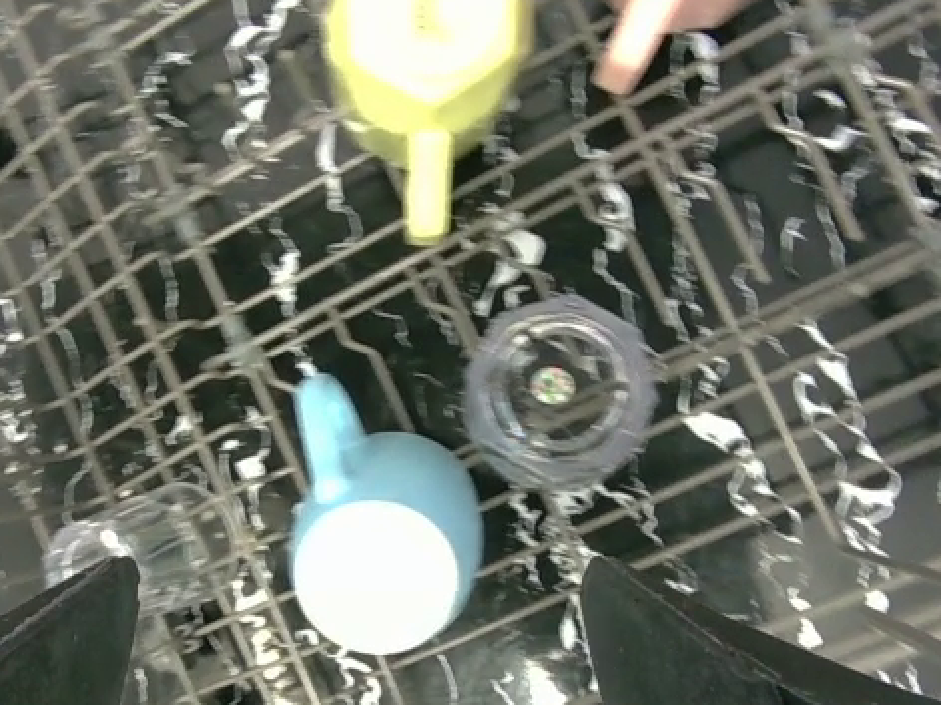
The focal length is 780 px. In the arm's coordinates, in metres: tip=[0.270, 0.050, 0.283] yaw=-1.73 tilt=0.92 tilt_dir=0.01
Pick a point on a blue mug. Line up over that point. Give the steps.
Blue mug: pixel (387, 532)
Going straight down, the gripper lands at: (443, 536)
Gap right in the picture: about -0.019 m
Gap up in the picture: about 0.001 m
Picture right, in the arm's axes = (cos(yaw), sin(yaw)) = (cos(-1.73), sin(-1.73)) = (-0.159, -0.987)
Picture up, in the arm's axes = (-sin(yaw), cos(yaw)) = (0.987, -0.159)
Move = gap right * picture right + gap up * picture up = -0.019 * (-0.159, -0.987) + 0.001 * (0.987, -0.159) = (0.004, 0.019) m
Goal = tip + move = (0.270, 0.050) + (0.004, 0.019) = (0.274, 0.069) m
Length of the move = sqrt(0.004^2 + 0.019^2) = 0.019 m
Already lined up (within 0.02 m)? 0.019 < 0.02, so yes
